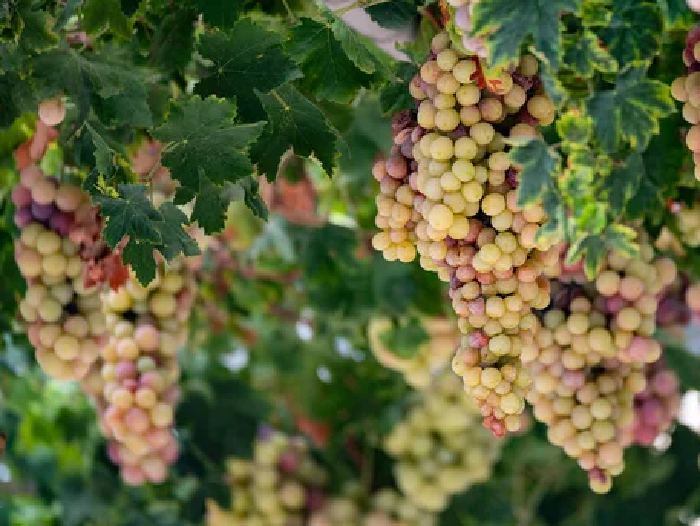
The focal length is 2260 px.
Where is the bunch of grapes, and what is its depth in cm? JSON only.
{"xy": [472, 213], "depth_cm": 148.9}
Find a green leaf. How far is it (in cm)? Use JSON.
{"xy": [206, 141], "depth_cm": 163.9}
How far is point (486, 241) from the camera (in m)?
1.49
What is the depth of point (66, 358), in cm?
184.3
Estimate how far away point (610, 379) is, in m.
1.77
